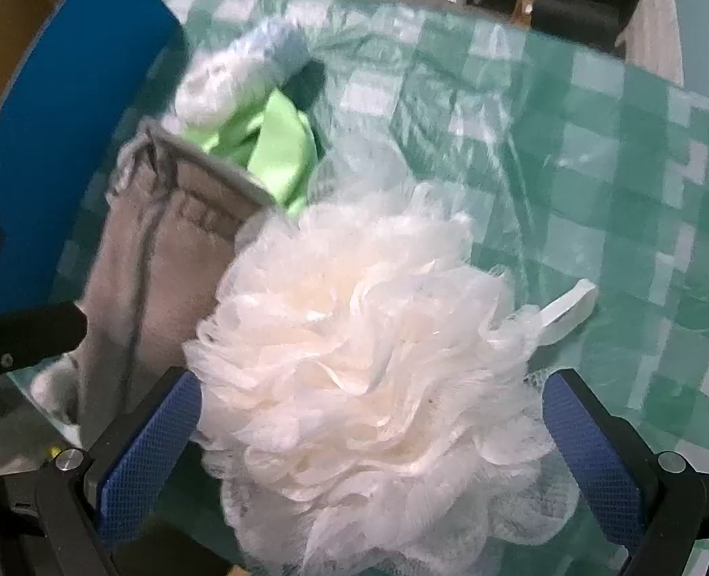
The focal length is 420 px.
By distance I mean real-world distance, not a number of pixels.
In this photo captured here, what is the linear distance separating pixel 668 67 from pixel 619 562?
2.519ft

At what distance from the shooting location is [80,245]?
26.9 cm

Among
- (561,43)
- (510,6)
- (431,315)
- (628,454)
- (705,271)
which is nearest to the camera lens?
(628,454)

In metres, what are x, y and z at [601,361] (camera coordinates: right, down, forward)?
(0.137, 0.044, 0.202)

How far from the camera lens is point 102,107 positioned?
245 mm

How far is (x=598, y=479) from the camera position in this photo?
2.97 inches

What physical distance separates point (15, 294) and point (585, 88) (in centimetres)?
41.9

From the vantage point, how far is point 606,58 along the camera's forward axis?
21.5 centimetres

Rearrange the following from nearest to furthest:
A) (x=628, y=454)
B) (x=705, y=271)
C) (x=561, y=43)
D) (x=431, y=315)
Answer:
1. (x=628, y=454)
2. (x=431, y=315)
3. (x=705, y=271)
4. (x=561, y=43)

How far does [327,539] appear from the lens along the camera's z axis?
0.390 feet

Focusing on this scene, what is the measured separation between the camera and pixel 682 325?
191 mm

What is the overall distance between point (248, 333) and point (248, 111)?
0.451ft

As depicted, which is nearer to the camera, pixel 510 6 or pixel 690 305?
pixel 690 305

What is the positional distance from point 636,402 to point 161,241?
0.26 m

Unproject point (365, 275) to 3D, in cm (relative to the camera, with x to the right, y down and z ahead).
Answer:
(0.3, -0.4, 13.0)

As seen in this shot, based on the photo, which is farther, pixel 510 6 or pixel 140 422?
pixel 510 6

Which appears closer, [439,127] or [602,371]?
[602,371]

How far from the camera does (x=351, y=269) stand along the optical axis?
5.24 inches

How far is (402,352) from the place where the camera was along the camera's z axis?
0.12 metres

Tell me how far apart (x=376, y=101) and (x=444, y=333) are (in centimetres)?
18.2

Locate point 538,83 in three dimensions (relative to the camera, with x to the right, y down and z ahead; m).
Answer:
(0.117, -0.129, 0.224)

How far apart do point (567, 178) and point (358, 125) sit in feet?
0.43

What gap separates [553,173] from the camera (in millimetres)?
218
